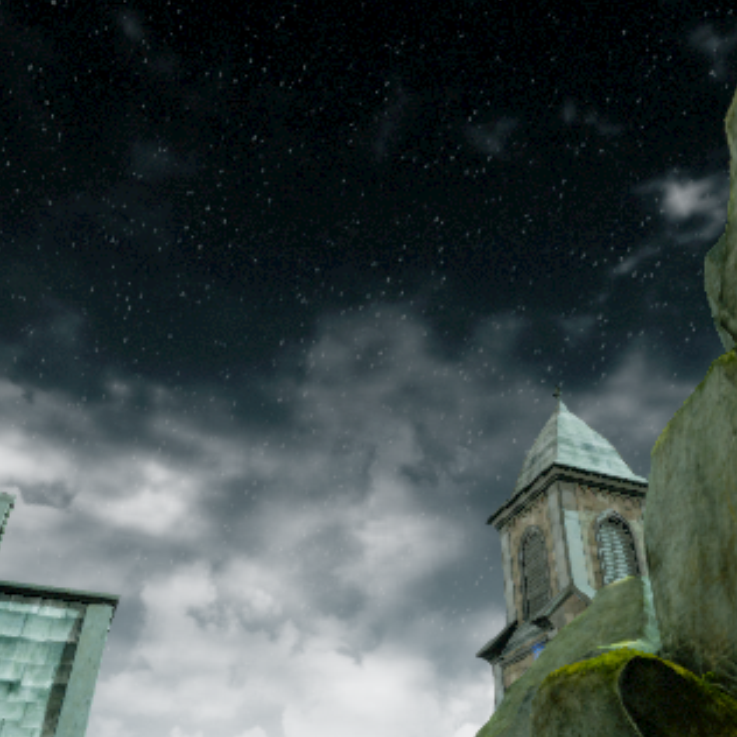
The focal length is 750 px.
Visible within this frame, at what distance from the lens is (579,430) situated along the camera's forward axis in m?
33.3

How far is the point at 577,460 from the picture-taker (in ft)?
102

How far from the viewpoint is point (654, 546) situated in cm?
648

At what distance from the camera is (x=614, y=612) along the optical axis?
1224 centimetres

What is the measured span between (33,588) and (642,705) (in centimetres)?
2114

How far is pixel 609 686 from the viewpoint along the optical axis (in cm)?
405

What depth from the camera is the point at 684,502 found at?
5837 millimetres

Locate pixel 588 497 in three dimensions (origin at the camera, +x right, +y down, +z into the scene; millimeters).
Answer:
(9184, 5309, 29694)

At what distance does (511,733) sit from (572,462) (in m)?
20.3

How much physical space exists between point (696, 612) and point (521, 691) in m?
8.27

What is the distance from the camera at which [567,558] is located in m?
27.7

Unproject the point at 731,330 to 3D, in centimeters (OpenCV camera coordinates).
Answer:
(271, -28, 528)

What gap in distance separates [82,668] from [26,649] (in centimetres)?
155

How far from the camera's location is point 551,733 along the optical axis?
14.3ft

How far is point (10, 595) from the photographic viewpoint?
21.6 metres

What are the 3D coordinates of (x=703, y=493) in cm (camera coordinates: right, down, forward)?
(260, 96, 549)
